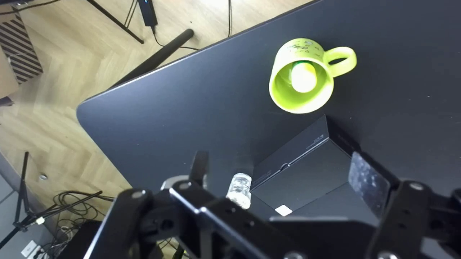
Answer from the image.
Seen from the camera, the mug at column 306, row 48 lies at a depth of 37.0 centimetres.
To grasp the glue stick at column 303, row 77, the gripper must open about 3.2 centimetres.
